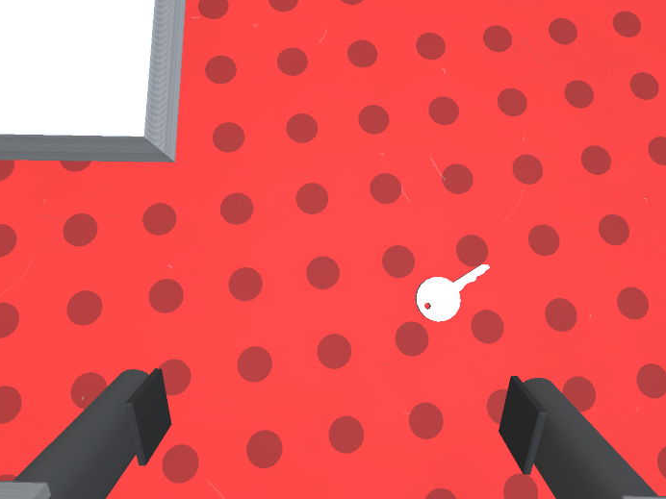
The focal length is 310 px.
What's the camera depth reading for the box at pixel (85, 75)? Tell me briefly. About 16.0 cm from the camera.
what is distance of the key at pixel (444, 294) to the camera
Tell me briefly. Estimated at 18.1 cm.
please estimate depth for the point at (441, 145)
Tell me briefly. The depth is 19.6 cm.
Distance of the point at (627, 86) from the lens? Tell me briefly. 20.5 cm from the camera.
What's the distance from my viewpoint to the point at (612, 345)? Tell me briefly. I'd estimate 18.3 cm.
